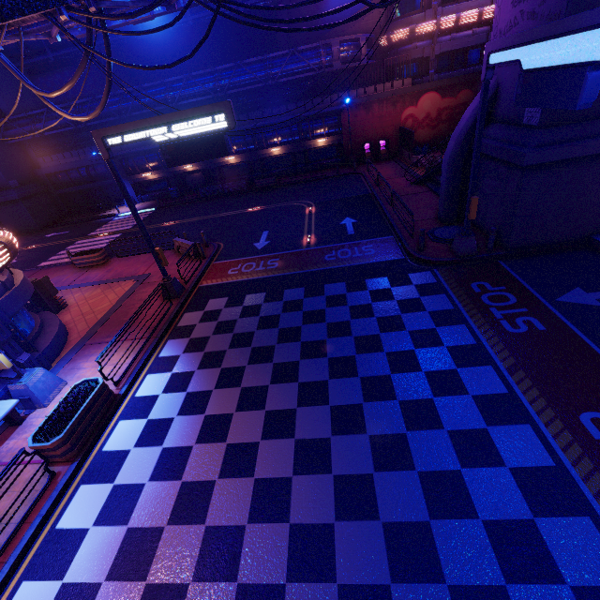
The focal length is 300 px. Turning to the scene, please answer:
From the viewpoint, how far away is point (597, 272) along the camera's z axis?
10.9 meters

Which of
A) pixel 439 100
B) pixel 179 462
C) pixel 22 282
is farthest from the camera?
pixel 439 100

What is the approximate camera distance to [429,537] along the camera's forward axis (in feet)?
18.1

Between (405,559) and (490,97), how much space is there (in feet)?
54.2

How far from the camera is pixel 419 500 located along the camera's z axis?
6.05 metres

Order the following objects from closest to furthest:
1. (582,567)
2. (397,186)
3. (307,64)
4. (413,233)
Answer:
1. (582,567)
2. (413,233)
3. (397,186)
4. (307,64)

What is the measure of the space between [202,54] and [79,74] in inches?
1322

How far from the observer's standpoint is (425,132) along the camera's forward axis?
3073 centimetres

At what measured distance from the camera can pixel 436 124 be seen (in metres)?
30.3

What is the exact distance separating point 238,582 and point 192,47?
49722 millimetres

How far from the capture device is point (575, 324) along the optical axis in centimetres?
904

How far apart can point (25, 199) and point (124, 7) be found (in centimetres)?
3313

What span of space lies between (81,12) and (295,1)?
106ft

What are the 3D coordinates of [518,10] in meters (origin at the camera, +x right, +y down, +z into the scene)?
(7.92, -10.47, 10.86)

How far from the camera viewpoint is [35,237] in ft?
105

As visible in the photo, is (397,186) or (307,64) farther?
(307,64)

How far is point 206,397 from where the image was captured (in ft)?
30.5

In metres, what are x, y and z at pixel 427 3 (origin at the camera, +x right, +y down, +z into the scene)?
(11.03, -25.58, 25.86)

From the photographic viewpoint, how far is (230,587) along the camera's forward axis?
5.46 meters

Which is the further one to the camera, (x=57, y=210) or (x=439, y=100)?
(x=57, y=210)

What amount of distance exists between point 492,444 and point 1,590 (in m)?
10.6

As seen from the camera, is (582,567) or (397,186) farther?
(397,186)

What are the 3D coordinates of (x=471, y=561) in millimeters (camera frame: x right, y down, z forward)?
(2950, 4501, 5172)
